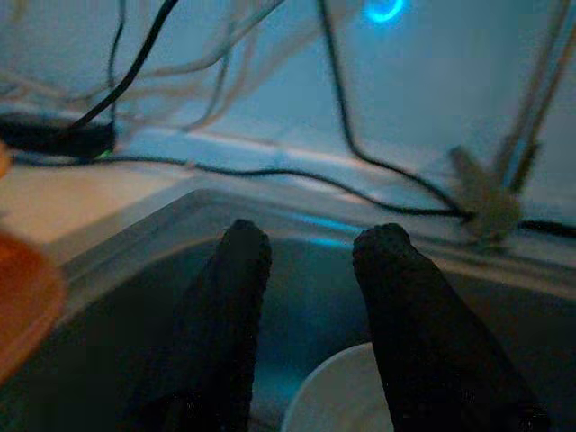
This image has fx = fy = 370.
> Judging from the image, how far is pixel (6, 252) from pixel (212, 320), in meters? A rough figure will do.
0.20 meters
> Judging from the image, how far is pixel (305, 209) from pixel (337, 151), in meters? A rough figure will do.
0.08 meters
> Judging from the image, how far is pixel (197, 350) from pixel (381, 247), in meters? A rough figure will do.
0.05 meters
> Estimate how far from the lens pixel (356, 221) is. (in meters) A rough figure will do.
0.32 meters
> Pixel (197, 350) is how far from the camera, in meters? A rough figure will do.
0.06 meters
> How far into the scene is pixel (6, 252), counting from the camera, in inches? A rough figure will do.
8 inches
